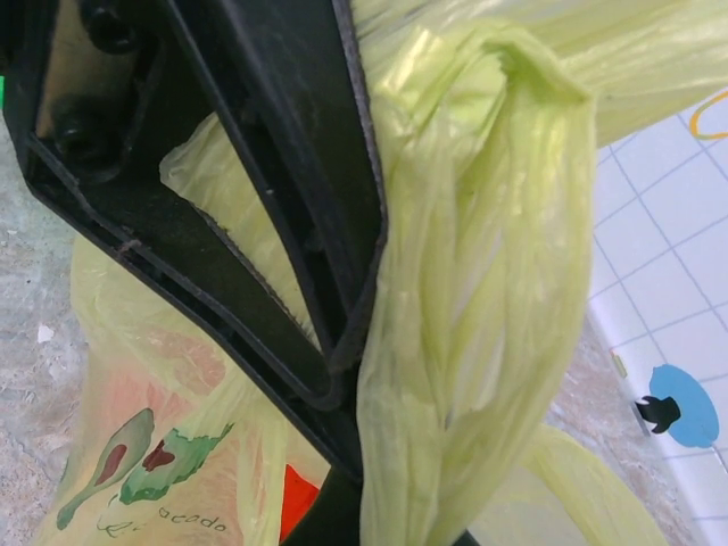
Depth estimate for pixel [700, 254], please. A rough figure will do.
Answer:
Somewhere near 48 cm.
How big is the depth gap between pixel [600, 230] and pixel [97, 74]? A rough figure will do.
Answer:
That's about 52 cm.
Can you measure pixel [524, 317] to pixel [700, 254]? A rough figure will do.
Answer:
Straight line: 53 cm.
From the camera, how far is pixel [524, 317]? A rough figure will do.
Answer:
The camera is 6 cm from pixel [524, 317].
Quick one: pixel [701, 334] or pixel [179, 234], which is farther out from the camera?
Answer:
I think pixel [701, 334].
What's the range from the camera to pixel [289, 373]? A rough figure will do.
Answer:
I'd say 6 cm.
